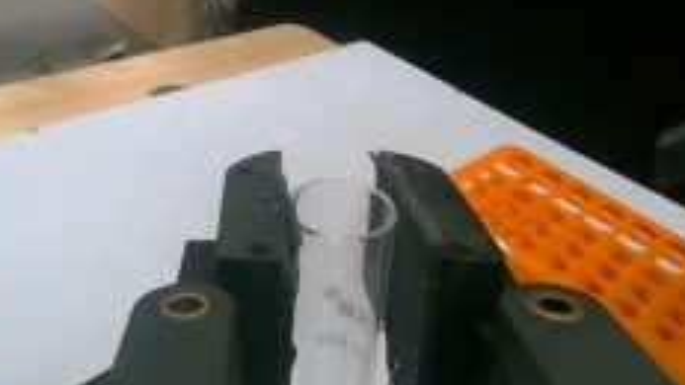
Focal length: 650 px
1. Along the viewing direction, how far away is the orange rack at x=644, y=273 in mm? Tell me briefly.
The orange rack at x=644, y=273 sits about 402mm away.
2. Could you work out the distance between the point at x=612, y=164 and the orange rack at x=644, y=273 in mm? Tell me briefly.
About 842mm apart.
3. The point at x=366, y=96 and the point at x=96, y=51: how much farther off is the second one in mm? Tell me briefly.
1357mm.
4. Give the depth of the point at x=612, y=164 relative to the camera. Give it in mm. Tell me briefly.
Depth: 1187mm.
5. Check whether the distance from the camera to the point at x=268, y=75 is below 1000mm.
yes
